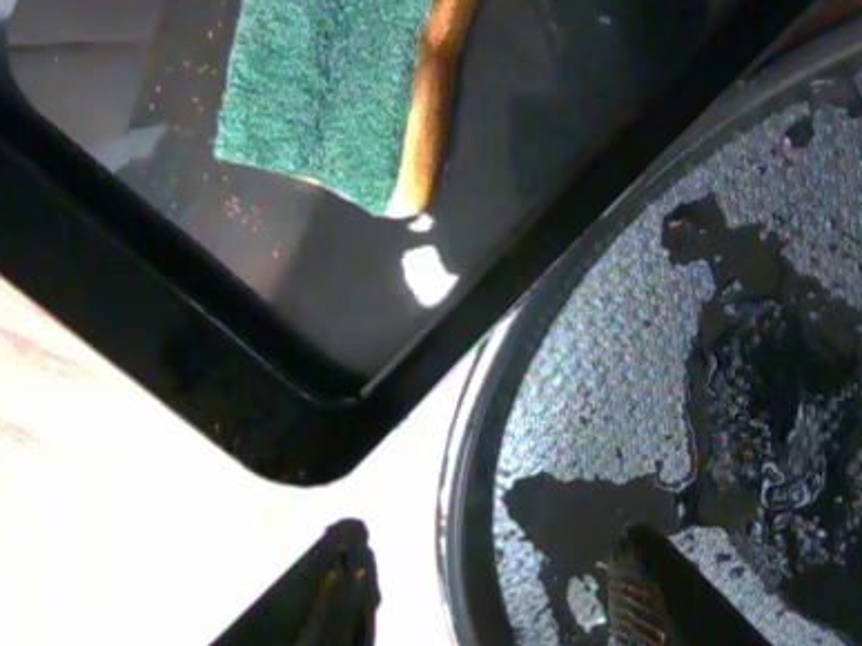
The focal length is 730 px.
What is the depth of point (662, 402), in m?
0.223
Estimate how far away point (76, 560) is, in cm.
29.8
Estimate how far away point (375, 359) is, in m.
0.237
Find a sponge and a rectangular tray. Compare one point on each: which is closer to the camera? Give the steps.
Sponge: at (330, 56), depth ≈ 17.2 cm
Rectangular tray: at (108, 237), depth ≈ 23.0 cm
Depths: 17.2 < 23.0
Answer: sponge
